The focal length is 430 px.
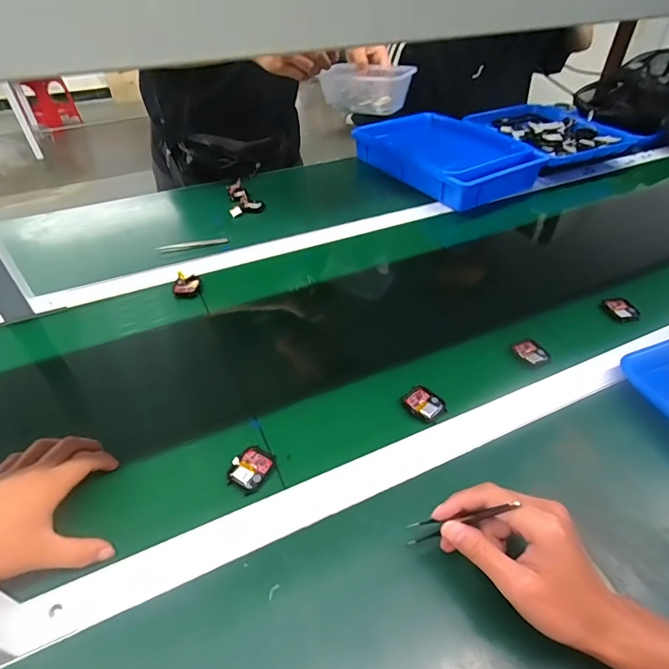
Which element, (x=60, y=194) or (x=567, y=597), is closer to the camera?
(x=567, y=597)

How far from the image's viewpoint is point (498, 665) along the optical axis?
12.73 inches

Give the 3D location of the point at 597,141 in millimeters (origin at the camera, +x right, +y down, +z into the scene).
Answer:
(585, -428, 965)

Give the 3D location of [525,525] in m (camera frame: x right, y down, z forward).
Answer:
(0.138, 0.138, 0.313)

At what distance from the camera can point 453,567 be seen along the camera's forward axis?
1.231 ft

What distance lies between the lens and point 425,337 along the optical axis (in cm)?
119.6

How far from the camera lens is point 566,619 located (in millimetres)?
299

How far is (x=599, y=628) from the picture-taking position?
296mm

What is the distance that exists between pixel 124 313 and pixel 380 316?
768 millimetres

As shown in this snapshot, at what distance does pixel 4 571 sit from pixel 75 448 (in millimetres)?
112

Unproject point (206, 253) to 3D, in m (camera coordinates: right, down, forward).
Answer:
(-0.217, -0.137, 0.735)

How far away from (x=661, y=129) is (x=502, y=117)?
1.176 feet

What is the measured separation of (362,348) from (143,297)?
0.769m

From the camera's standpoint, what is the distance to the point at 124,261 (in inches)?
30.12

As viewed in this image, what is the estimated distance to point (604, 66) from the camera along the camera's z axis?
1836 millimetres

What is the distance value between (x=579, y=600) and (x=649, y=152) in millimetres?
1092

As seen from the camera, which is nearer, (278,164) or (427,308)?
(278,164)

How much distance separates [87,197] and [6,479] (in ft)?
7.272

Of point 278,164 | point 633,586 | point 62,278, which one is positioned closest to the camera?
point 633,586

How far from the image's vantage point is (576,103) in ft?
3.687

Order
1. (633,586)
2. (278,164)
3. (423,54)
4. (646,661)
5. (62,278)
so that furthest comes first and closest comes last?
(423,54) → (278,164) → (62,278) → (633,586) → (646,661)

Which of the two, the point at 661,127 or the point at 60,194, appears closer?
the point at 661,127

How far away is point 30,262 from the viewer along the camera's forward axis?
730 mm
